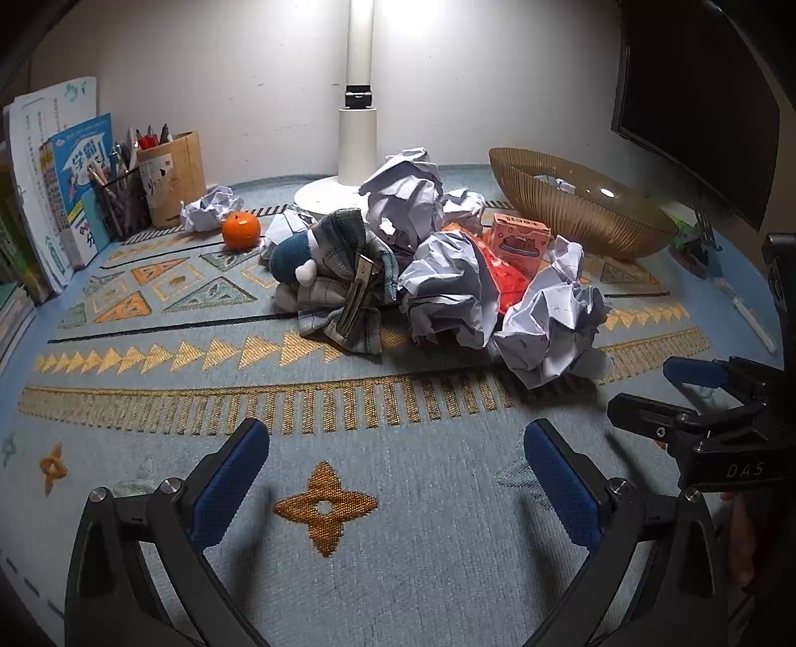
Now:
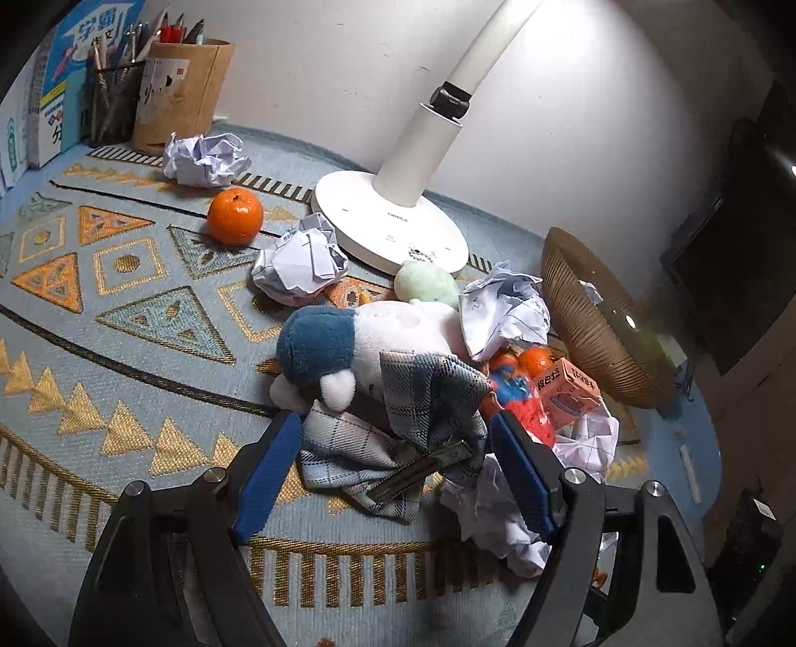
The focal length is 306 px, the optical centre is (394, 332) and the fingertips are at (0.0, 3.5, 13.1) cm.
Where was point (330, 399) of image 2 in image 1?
[303, 277]
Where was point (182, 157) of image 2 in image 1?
[194, 212]
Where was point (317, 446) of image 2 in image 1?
[304, 309]
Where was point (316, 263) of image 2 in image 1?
[292, 225]
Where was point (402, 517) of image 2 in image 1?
[369, 351]
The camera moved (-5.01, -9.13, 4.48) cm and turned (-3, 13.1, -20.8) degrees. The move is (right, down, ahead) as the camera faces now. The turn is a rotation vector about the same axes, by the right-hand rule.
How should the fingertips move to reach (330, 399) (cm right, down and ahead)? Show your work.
Same point in image 1: (303, 277)
Lens distortion: small
With the camera's turn undone = (303, 277) rotated by (3, -13.1, 20.8) degrees = (252, 209)
Parallax in y = 209 − 399 = -190 px
Pixels from centre = 209 − 332 = -123 px
Depth = (focal length × move down − pixels from centre × move ahead) / parallax = (306 × (-9.13) − (-123) × 4.48) / (-190) = (-2793.78 − (-551.04)) / (-190) = -2242.74 / (-190) = 11.8 cm
Right of the camera = (x − centre x) × depth / focal length = (330 − 394) × 11.8 / 306 = -2.5 cm
Down from the camera = (y − centre y) × depth / focal length = (399 − 332) × 11.8 / 306 = 2.6 cm
From the fingertips = (right, down, depth) − fingertips = (-2.5, 2.6, 11.8) − (0.0, 3.5, 13.1) = (-2.5, -0.9, -1.3) cm
If I closed now, would that point be between the fingertips? maybe
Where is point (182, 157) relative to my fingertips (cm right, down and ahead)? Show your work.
Same point in image 1: (194, 212)
Lens distortion: too large to triangulate
Estimated depth ≈ 15.7 cm
Right of the camera ≈ -15.6 cm
Down from the camera ≈ -12.9 cm
From the fingertips = (right, down, depth) − fingertips = (-15.6, -12.9, 15.7) − (0.0, 3.5, 13.1) = (-15.6, -16.4, 2.6) cm
If I closed now, would that point be between the fingertips? no
